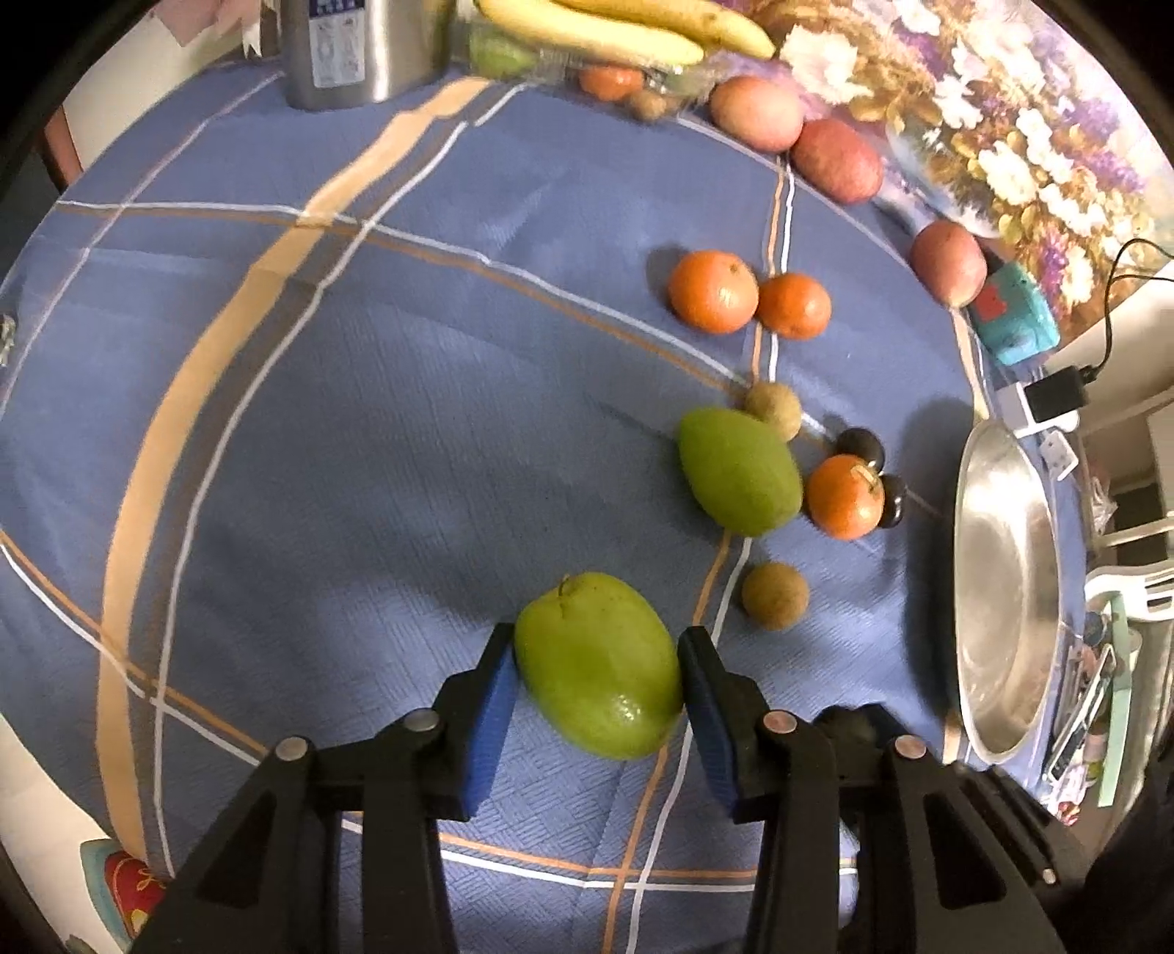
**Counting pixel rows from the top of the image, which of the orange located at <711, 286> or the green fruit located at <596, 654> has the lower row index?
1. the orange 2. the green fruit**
1.

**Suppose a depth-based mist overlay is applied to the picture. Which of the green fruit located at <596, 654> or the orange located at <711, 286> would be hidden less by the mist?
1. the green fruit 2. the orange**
1.

